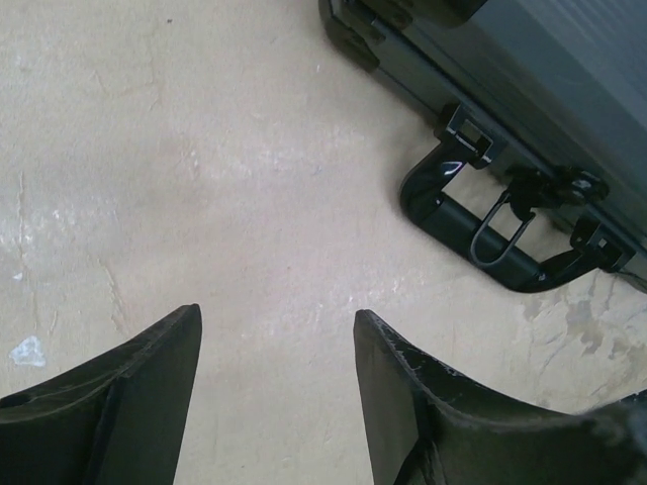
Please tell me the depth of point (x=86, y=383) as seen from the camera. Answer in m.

approximately 0.079 metres

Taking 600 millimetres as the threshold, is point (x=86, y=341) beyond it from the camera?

no

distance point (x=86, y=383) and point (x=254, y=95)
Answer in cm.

approximately 19.9 centimetres

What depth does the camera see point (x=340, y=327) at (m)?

approximately 0.281 metres

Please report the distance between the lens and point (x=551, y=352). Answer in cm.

approximately 34.1 centimetres

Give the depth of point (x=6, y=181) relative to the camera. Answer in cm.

approximately 21.0 centimetres

